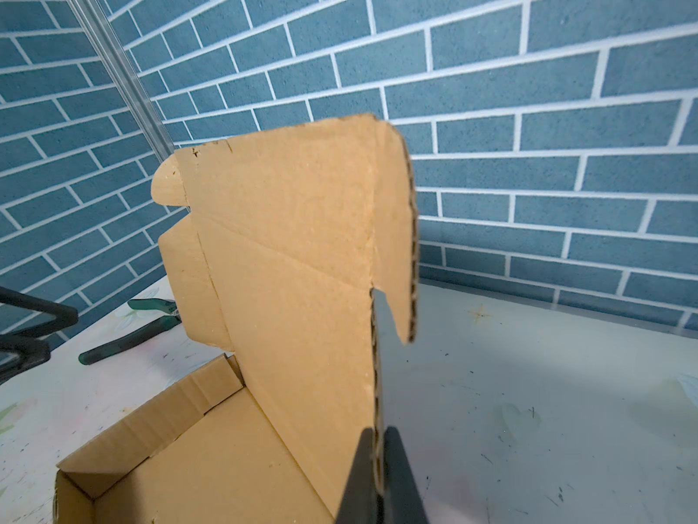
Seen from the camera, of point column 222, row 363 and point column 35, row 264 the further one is point column 35, row 264.
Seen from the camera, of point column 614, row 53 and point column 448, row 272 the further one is point column 448, row 272.
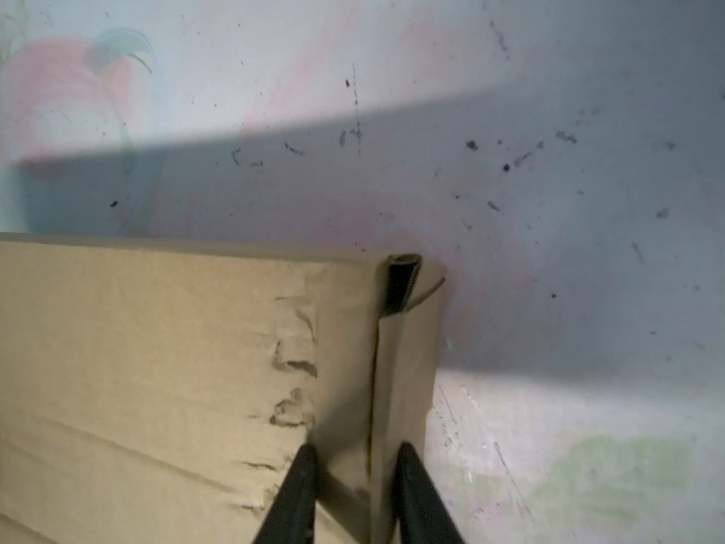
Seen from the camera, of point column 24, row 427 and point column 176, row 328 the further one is point column 24, row 427.
